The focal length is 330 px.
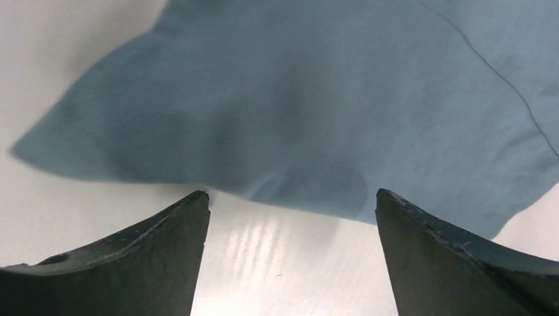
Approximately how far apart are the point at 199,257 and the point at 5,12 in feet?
0.37

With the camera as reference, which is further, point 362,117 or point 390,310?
point 390,310

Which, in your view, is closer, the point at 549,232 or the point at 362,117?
the point at 362,117

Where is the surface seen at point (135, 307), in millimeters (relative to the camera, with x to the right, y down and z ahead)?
(-35, 36, 82)

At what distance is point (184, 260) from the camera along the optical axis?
117mm

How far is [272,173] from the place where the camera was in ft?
0.51

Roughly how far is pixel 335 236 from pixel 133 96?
11.5 centimetres

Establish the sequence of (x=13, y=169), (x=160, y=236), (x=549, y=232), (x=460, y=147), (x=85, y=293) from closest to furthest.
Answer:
(x=85, y=293) < (x=160, y=236) < (x=13, y=169) < (x=460, y=147) < (x=549, y=232)

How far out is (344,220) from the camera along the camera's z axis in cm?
17.2

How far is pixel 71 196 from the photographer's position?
140 mm

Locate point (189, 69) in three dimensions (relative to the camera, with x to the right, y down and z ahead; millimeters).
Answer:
(-37, -36, 138)

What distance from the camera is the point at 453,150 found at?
0.581ft

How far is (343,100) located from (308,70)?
0.073 feet

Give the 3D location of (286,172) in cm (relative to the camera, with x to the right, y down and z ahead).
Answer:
(0.4, 0.7, 15.8)

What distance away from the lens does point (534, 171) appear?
19.3cm

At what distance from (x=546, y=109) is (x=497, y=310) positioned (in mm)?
178

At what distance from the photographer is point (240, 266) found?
0.539 ft

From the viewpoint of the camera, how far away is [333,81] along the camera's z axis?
0.15 meters

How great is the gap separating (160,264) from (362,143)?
0.11 meters

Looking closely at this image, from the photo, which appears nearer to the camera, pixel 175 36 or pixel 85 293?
pixel 85 293

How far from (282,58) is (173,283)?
0.10 m

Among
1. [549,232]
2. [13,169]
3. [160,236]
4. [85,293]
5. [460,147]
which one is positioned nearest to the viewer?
[85,293]

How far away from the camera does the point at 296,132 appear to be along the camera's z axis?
15.5cm
